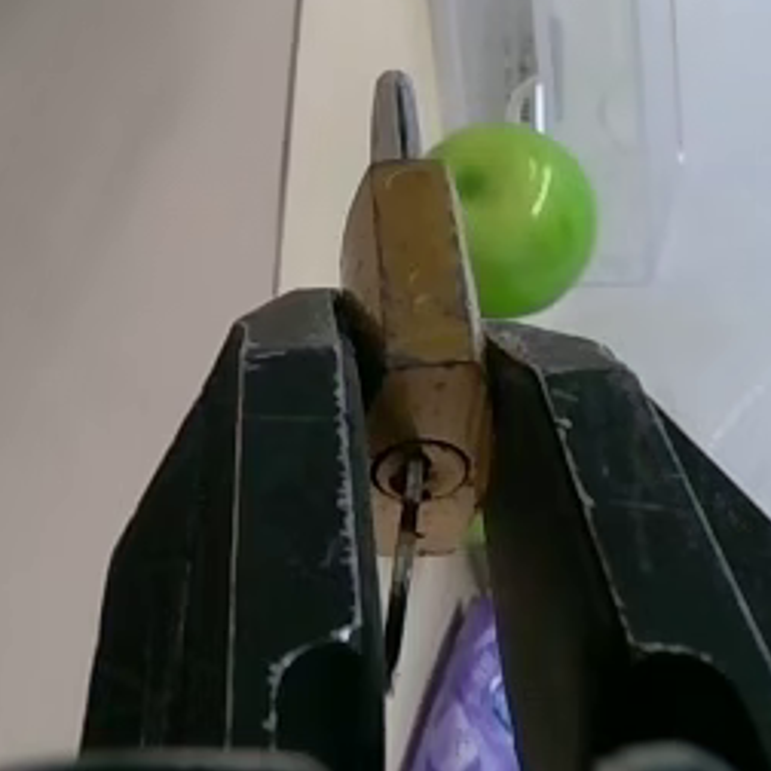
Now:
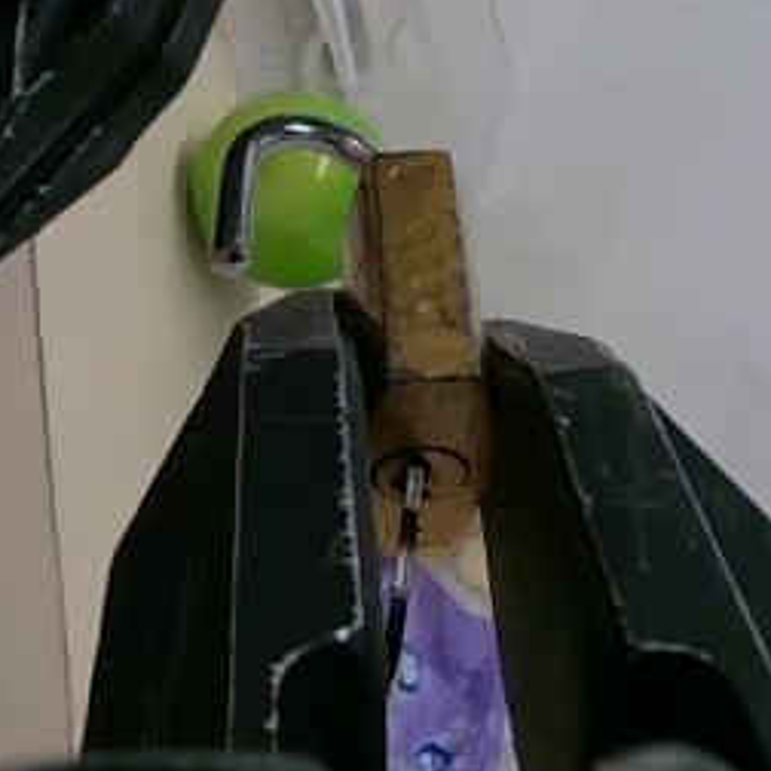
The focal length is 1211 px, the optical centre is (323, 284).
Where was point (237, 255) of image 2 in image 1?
hidden
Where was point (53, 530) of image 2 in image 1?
hidden
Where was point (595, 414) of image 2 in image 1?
on the gripper
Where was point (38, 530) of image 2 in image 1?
hidden
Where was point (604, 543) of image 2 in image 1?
on the gripper
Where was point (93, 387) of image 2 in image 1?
hidden
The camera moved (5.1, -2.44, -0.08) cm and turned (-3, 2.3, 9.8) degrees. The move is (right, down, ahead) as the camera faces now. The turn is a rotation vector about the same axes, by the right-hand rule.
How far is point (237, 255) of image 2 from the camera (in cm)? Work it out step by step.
Same point in image 1: hidden, so can't triangulate
Depth ≈ 40.2 cm
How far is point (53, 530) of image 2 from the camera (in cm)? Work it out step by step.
Same point in image 1: hidden, so can't triangulate
Depth ≈ 32.8 cm
